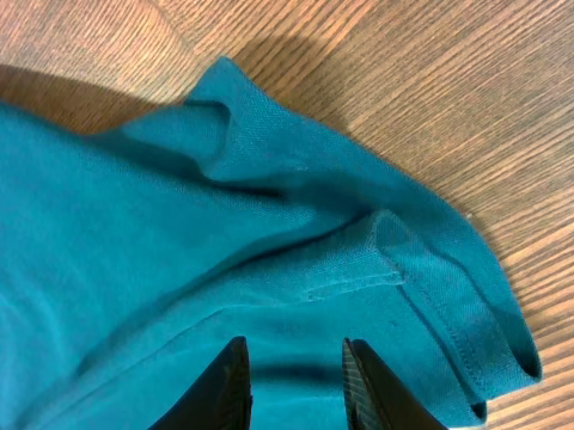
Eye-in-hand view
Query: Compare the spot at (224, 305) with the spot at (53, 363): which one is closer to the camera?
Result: spot at (224, 305)
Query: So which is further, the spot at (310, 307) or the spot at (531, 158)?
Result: spot at (310, 307)
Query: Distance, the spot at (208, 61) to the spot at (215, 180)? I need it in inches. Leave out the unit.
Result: 2
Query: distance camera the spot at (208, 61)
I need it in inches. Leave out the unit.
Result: 7
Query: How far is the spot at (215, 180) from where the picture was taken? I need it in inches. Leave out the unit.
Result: 8
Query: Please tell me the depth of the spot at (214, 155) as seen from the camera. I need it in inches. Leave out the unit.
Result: 7
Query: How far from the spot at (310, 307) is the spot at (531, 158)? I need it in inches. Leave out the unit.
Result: 5
